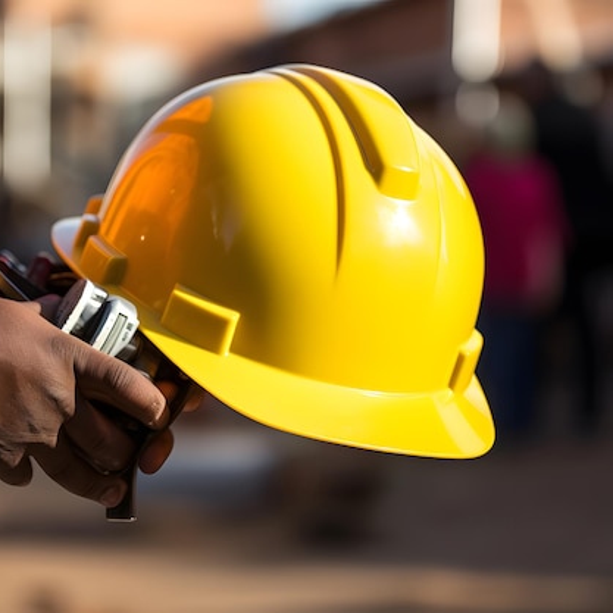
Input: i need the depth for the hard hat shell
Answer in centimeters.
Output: 97.4 centimeters
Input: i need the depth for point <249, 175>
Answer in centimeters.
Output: 98.8 centimeters
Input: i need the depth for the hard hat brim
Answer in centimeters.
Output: 98.5 centimeters
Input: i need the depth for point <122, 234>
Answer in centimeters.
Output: 104.1 centimeters
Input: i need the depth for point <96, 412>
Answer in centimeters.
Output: 90.4 centimeters
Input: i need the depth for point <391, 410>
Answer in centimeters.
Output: 100.0 centimeters
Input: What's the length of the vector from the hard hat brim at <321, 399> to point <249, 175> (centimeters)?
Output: 13.7 centimeters
